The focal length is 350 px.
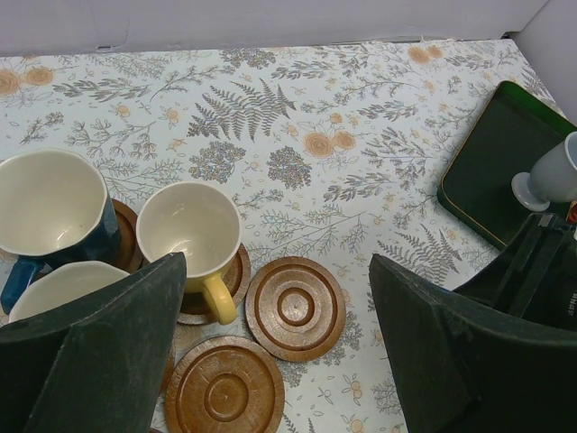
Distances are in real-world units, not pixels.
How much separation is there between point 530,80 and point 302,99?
47.1 cm

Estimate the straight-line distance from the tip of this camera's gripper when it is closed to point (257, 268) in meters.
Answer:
0.242

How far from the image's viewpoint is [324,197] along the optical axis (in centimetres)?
44.5

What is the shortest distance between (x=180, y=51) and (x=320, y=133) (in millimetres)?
225

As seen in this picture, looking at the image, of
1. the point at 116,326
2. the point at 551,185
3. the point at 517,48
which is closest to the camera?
the point at 116,326

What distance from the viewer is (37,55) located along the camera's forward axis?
432mm

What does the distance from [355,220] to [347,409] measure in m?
0.212

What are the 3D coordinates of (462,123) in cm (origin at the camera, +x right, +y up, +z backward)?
(28.9, 15.5, -56.2)

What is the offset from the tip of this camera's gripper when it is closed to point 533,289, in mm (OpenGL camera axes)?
(166, -27, -79)

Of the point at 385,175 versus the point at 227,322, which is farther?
the point at 385,175

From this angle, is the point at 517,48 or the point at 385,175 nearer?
the point at 385,175

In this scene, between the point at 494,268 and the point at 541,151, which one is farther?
the point at 541,151

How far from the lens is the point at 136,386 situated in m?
0.101

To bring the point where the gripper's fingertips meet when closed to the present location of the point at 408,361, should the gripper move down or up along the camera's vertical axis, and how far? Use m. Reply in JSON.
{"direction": "down", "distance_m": 0.025}

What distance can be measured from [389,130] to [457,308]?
47.0cm

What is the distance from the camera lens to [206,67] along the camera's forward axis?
0.486 meters

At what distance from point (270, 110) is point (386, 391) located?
36.9 centimetres

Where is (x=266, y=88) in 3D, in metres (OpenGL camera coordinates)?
(-0.021, 0.183, -0.495)

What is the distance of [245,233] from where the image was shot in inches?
15.80

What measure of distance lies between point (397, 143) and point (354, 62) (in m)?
0.157

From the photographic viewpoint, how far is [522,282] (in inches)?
9.65

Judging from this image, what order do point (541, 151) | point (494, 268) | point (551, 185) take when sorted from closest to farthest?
point (494, 268)
point (551, 185)
point (541, 151)

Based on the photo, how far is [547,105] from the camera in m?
0.593

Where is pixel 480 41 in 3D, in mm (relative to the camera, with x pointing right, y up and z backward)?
(382, 342, -669)

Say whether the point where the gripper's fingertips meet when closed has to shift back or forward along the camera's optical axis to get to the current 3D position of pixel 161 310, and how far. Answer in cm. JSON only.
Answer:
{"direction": "back", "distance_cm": 2.8}

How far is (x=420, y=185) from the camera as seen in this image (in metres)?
0.490

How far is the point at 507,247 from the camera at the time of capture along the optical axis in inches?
10.49
